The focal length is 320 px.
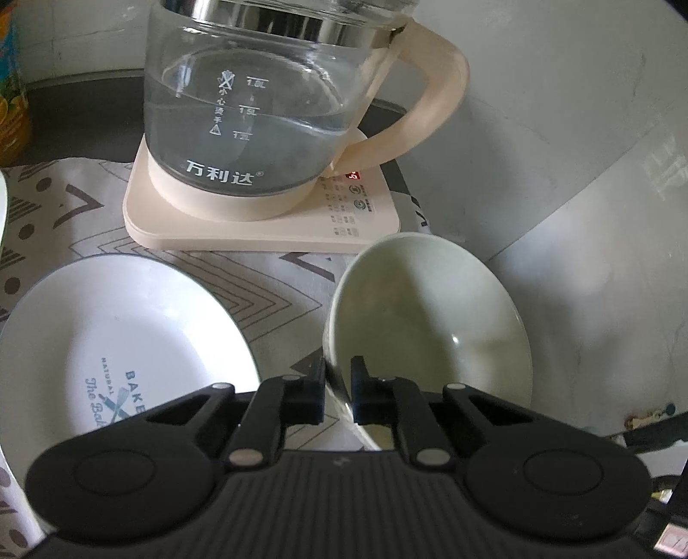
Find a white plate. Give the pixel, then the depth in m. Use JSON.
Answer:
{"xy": [124, 326], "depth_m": 0.171}

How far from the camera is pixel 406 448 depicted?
0.206 ft

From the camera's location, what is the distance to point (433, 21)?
9.46 inches

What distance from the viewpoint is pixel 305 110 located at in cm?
14.7

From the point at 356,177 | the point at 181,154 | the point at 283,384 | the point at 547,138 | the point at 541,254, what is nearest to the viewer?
the point at 283,384

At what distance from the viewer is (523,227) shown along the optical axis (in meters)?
0.740

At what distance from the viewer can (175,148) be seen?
0.156 m

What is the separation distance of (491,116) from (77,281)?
0.512 metres

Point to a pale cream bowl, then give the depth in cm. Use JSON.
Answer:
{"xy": [430, 318], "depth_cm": 23.0}

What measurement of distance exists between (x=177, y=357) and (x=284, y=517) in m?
0.165

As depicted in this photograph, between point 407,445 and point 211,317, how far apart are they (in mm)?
145

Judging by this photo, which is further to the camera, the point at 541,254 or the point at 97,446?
the point at 541,254

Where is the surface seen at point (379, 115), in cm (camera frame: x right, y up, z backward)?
(4.7, 20.6, -34.4)

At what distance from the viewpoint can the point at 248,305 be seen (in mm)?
215

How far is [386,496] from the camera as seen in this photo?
48 mm

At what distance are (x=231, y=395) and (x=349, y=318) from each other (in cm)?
11.6

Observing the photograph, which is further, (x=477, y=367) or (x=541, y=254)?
(x=541, y=254)

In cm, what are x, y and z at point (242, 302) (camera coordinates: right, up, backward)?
(-6.7, -1.0, -21.4)

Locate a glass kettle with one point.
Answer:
(267, 98)

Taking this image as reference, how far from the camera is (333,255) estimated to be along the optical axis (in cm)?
26.2
